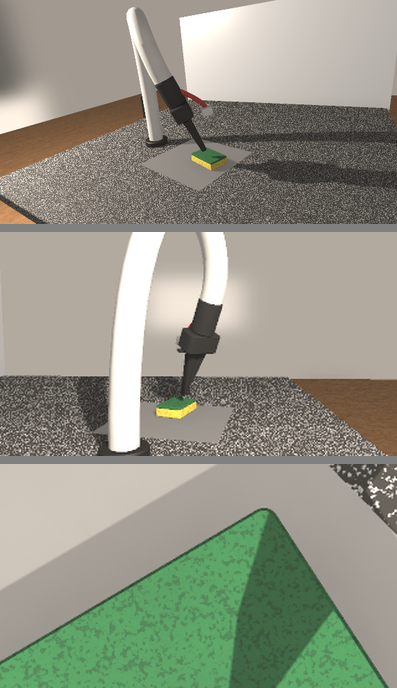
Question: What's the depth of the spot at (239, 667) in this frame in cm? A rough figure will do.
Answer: ~14 centimeters

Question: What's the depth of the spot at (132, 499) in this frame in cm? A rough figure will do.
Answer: ~18 centimeters

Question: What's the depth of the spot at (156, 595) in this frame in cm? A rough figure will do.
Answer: ~15 centimeters

